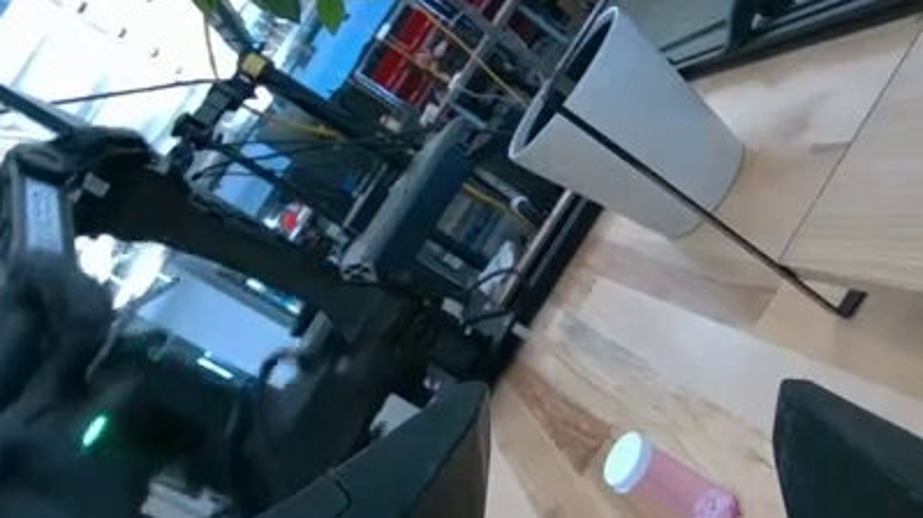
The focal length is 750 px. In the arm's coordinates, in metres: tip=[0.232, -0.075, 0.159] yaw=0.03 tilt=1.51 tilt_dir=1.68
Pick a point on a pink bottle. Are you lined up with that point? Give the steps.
Pink bottle: at (639, 470)
Going straight down, the gripper lands: below the image
Error right in the image ≈ -0.112 m
Error up in the image ≈ 0.173 m
Image right, in the arm's axes = (cos(yaw), sin(yaw)) = (cos(0.03), sin(0.03)) = (1.000, 0.030)
Image up, in the arm's axes = (-sin(yaw), cos(yaw)) = (-0.030, 1.000)
Move = error right × image right + error up × image up = -0.112 × (1.000, 0.030) + 0.173 × (-0.030, 1.000) = (-0.117, 0.170) m
Goal = tip + move = (0.232, -0.075) + (-0.117, 0.170) = (0.115, 0.095) m
Length of the move = √((-0.117)² + 0.170²) = 0.206 m
Lined up (within 0.02 m)? 0.206 ≥ 0.02, so no
